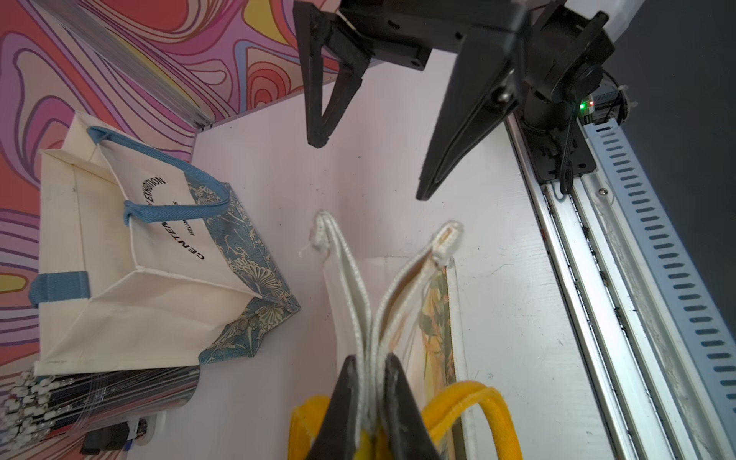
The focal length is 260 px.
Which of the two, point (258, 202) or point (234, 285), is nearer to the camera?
point (234, 285)

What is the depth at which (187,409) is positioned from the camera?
0.430 meters

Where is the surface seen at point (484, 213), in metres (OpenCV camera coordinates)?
(0.171, -0.018, 0.383)

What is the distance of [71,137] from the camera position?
0.355m

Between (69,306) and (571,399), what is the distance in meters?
0.535

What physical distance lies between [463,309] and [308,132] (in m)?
0.290

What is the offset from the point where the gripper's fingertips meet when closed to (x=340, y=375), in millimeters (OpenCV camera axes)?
(-10, -5, -12)

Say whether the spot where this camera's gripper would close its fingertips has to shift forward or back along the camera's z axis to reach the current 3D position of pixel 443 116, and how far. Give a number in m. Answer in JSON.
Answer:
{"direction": "forward", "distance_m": 0.034}

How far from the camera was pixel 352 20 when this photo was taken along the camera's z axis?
0.172m

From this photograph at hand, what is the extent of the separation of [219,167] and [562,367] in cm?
71.6

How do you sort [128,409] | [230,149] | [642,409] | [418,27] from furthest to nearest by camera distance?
[230,149], [128,409], [642,409], [418,27]

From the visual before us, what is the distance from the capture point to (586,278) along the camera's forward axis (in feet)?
1.048

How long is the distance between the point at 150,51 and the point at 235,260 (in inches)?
20.44

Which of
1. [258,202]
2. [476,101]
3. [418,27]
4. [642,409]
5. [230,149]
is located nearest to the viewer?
[476,101]

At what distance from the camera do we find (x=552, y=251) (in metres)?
0.344

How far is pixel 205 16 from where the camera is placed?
1.692ft

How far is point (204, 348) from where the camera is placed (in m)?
0.335

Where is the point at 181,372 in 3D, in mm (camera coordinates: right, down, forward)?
(-306, 222, 417)

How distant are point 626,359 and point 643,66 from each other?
393 mm

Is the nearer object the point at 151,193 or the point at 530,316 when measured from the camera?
the point at 530,316

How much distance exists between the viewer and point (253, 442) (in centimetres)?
37.8

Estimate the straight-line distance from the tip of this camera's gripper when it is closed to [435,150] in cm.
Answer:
10.3

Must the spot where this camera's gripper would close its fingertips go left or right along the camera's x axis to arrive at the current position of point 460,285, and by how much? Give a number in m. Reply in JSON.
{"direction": "right", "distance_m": 0.127}

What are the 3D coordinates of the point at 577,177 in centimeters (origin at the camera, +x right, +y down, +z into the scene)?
(29.0, -6.4, 35.9)

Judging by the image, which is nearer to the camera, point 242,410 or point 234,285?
point 234,285

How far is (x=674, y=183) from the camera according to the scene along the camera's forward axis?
12.69 inches

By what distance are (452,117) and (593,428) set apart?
0.353 metres
